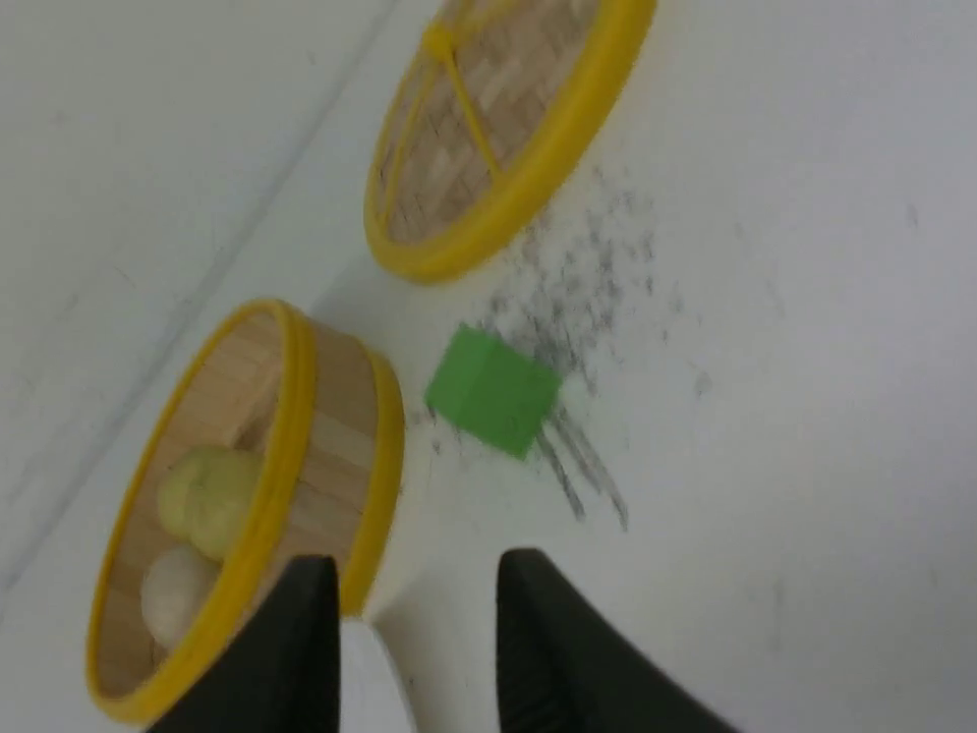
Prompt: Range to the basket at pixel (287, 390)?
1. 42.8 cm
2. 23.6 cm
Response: 1

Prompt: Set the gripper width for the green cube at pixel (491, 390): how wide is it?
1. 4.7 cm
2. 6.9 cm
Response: 1

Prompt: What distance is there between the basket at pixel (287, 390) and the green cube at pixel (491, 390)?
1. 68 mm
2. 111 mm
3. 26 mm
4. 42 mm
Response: 2

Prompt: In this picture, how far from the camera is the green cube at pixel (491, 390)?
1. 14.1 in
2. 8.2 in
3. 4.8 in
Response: 1

